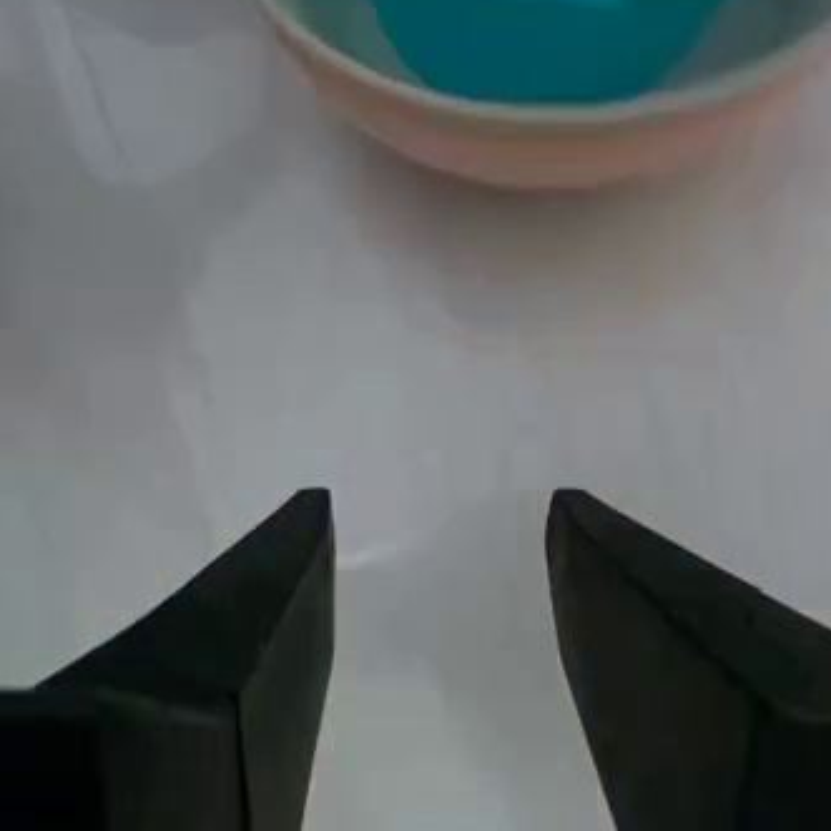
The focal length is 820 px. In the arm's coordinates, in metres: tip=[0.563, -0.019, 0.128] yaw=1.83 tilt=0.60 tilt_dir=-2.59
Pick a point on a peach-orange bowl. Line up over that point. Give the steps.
Peach-orange bowl: at (543, 149)
Spot straight below the gripper: (484, 542)
Gap right in the image ≈ 0.018 m
Gap up in the image ≈ 0.084 m
Image right, in the arm's axes = (cos(yaw), sin(yaw)) = (cos(1.83), sin(1.83)) = (-0.256, 0.967)
Image up, in the arm's axes = (-sin(yaw), cos(yaw)) = (-0.967, -0.256)
Move = gap right · image right + gap up · image up = 0.018 · (-0.256, 0.967) + 0.084 · (-0.967, -0.256) = (-0.086, -0.004) m
Goal = tip + move = (0.563, -0.019) + (-0.086, -0.004) = (0.477, -0.023) m
Distance to move = √((-0.086)² + (-0.004)²) = 0.086 m
Lined up already (within 0.02 m)? 0.086 ≥ 0.02, so no
